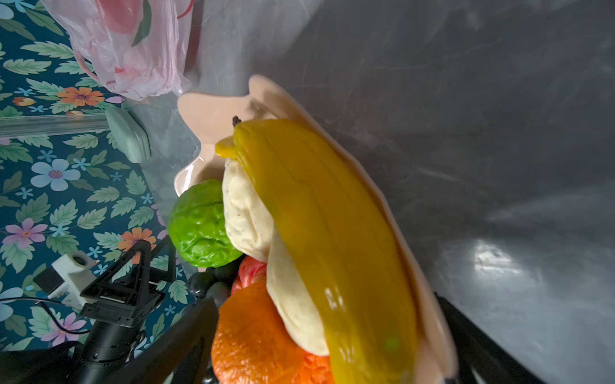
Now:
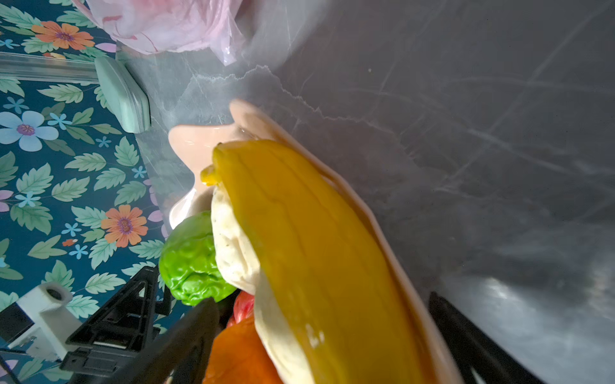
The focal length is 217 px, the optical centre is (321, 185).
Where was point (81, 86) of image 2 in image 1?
[96, 133]
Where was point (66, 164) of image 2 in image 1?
[87, 198]
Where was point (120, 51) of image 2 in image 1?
[125, 101]
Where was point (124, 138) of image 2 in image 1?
[133, 172]
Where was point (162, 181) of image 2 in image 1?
[166, 204]
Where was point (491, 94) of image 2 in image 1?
[294, 95]
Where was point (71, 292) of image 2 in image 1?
hidden
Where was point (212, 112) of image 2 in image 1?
[187, 134]
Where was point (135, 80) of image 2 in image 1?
[136, 122]
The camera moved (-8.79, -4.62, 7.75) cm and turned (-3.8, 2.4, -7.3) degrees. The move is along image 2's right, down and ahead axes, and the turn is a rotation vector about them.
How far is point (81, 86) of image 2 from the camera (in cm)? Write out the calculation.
Same point in image 1: (96, 133)
Lens distortion: small
Corrected for the turn = (96, 133) rotated by (3.8, -2.4, 7.3) degrees = (81, 84)
Disparity in y = 84 - 86 = -2 px, too small to triangulate
Depth by eye ≈ 56.3 cm
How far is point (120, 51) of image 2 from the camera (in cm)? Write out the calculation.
Same point in image 1: (125, 101)
Lens distortion: small, but non-square pixels can throw off triangulation
Depth by eye ≈ 45.7 cm
